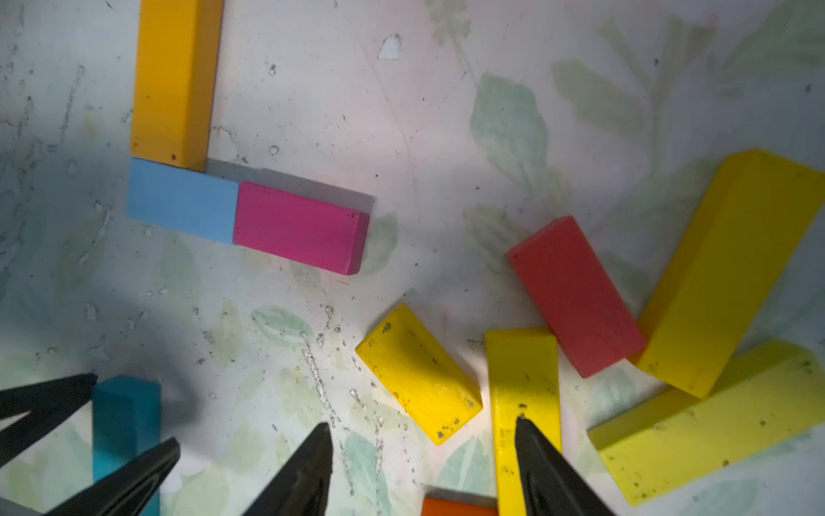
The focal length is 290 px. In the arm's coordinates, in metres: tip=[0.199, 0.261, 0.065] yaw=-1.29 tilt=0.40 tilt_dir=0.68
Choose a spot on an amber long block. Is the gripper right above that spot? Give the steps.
Amber long block: at (176, 81)
Going straight down, the gripper lands at: (429, 372)
Offset right in the image: about -0.121 m
Offset up in the image: about 0.125 m
Image right, in the arm's axes = (cos(yaw), sin(yaw)) = (cos(-1.29), sin(-1.29)) = (0.277, -0.961)
Image up, in the arm's axes = (-sin(yaw), cos(yaw)) = (0.961, 0.277)
Move = offset right * image right + offset up * image up = -0.121 * (0.277, -0.961) + 0.125 * (0.961, 0.277) = (0.087, 0.151) m
New position = tip + move = (0.199, 0.261) + (0.087, 0.151) = (0.286, 0.412) m
Length of the move = sqrt(0.087^2 + 0.151^2) = 0.174 m
Lined up (within 0.02 m)? 0.174 >= 0.02, so no
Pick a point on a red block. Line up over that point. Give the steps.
Red block: at (575, 295)
Going straight down, the gripper lands at: (429, 372)
Offset right in the image: about 0.061 m
Offset up in the image: about 0.037 m
Image right, in the arm's axes = (cos(yaw), sin(yaw)) = (cos(-1.29), sin(-1.29)) = (0.277, -0.961)
Image up, in the arm's axes = (-sin(yaw), cos(yaw)) = (0.961, 0.277)
Move = offset right * image right + offset up * image up = 0.061 * (0.277, -0.961) + 0.037 * (0.961, 0.277) = (0.052, -0.048) m
New position = tip + move = (0.199, 0.261) + (0.052, -0.048) = (0.251, 0.213) m
Length of the move = sqrt(0.052^2 + (-0.048)^2) = 0.071 m
Lined up to begin with (within 0.02 m)? 0.071 >= 0.02, so no
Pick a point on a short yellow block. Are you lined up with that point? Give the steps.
Short yellow block: at (417, 373)
Going straight down, the gripper lands at: (429, 372)
Offset right in the image: about -0.006 m
Offset up in the image: about -0.001 m
Image right, in the arm's axes = (cos(yaw), sin(yaw)) = (cos(-1.29), sin(-1.29)) = (0.277, -0.961)
Image up, in the arm's axes = (-sin(yaw), cos(yaw)) = (0.961, 0.277)
Move = offset right * image right + offset up * image up = -0.006 * (0.277, -0.961) + (-0.001) * (0.961, 0.277) = (-0.003, 0.005) m
New position = tip + move = (0.199, 0.261) + (-0.003, 0.005) = (0.196, 0.266) m
Length of the move = sqrt((-0.003)^2 + 0.005^2) = 0.006 m
Lined up (within 0.02 m)? 0.006 < 0.02, so yes
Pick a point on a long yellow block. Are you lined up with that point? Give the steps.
Long yellow block: at (523, 375)
Going straight down, the gripper lands at: (429, 372)
Offset right in the image: about 0.042 m
Offset up in the image: about 0.001 m
Image right, in the arm's axes = (cos(yaw), sin(yaw)) = (cos(-1.29), sin(-1.29)) = (0.277, -0.961)
Image up, in the arm's axes = (-sin(yaw), cos(yaw)) = (0.961, 0.277)
Move = offset right * image right + offset up * image up = 0.042 * (0.277, -0.961) + 0.001 * (0.961, 0.277) = (0.013, -0.040) m
New position = tip + move = (0.199, 0.261) + (0.013, -0.040) = (0.212, 0.221) m
Length of the move = sqrt(0.013^2 + (-0.040)^2) = 0.042 m
Lined up (within 0.02 m)? 0.042 >= 0.02, so no
